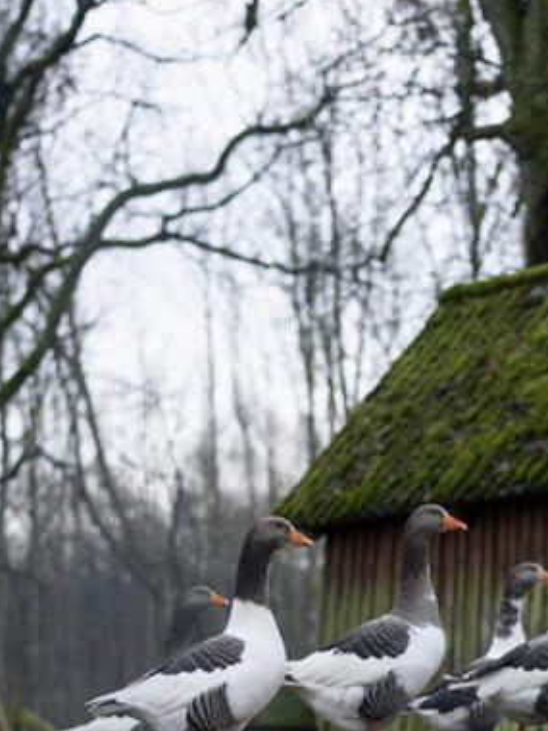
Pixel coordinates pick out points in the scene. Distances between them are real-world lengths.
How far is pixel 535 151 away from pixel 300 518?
7101 mm

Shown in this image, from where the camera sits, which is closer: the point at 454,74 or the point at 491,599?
the point at 491,599

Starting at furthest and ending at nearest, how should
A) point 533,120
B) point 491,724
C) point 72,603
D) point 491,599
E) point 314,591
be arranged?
point 72,603 > point 314,591 > point 533,120 > point 491,599 > point 491,724

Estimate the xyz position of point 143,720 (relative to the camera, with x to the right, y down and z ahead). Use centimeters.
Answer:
(-76, 206, 959)

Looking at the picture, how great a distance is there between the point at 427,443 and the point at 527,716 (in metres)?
6.63

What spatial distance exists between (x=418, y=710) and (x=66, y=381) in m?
24.9

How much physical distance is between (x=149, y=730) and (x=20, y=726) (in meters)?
16.5

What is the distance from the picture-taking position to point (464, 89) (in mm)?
22323

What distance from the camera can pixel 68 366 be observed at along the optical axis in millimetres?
35758

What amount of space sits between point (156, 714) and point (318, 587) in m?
34.8

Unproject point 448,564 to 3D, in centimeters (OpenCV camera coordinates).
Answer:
(191, 217, 1800)

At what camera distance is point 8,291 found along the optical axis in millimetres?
28486

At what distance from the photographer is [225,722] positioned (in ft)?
31.8

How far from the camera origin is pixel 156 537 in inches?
1773

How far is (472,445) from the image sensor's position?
703 inches

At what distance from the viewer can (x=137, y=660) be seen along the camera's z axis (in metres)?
43.7

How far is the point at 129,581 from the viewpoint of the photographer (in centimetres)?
4807

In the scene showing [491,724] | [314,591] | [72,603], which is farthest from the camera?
[72,603]

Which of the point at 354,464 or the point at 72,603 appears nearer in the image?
the point at 354,464

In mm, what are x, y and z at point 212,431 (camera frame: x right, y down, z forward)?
(-1707, 1851, 46502)

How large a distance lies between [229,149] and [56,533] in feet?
84.5

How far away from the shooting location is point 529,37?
2367 centimetres

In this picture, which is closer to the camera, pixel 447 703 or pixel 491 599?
pixel 447 703
